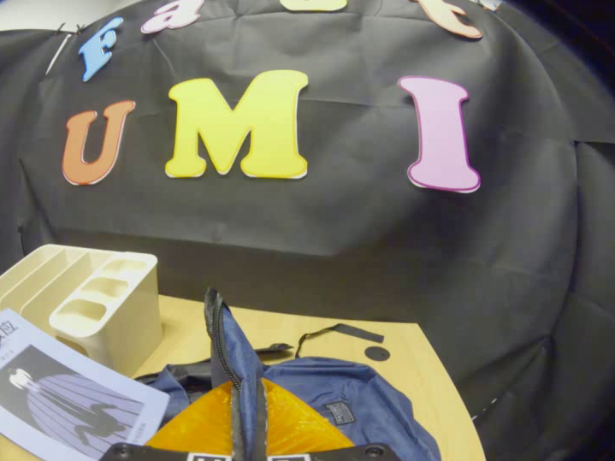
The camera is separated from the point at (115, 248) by 26 in.
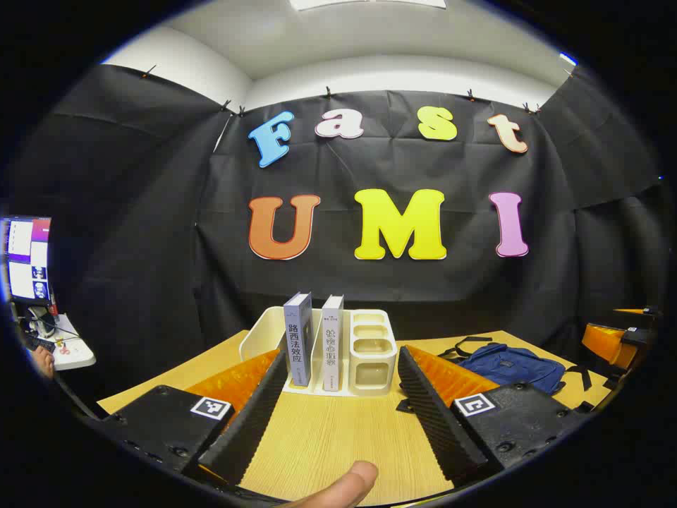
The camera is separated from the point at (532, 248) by 24 in.
